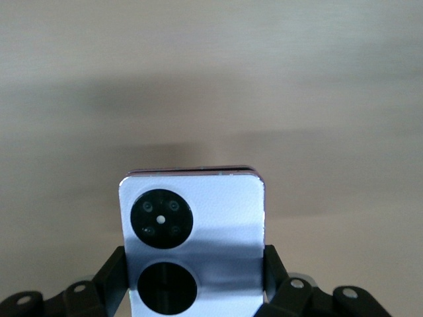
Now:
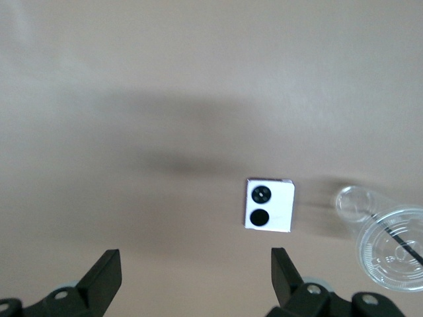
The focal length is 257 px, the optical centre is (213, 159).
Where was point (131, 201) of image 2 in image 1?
[190, 140]
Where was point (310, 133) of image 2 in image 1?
out of view
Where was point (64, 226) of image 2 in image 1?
[67, 220]
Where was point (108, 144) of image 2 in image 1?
[117, 21]
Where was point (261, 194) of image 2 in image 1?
out of view
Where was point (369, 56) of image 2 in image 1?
out of view
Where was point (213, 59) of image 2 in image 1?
out of view
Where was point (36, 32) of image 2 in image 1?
out of view
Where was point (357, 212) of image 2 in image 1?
out of view
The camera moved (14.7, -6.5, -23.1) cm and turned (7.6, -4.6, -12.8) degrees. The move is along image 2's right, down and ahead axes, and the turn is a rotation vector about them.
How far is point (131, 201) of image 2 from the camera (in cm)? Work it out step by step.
In image 1: (190, 140)
Lens distortion: small
Without the rotation = (190, 140) rotated by (-7.6, 4.6, 12.8) degrees = (212, 172)
Disparity in x = 212 - 131 = 81 px
Pixels from centre = 212 - 213 = -1 px
Depth = (focal length * move right - pixels from centre * move ahead) / disparity = (257 * 14.7 - (-1) * (-23.1)) / 81 = (3777.9 - 23.1) / 81 = 3754.8 / 81 = 46.4 cm
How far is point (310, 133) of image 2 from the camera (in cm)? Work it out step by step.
In image 1: out of view, so can't triangulate
Depth by eye ≈ 39.7 cm
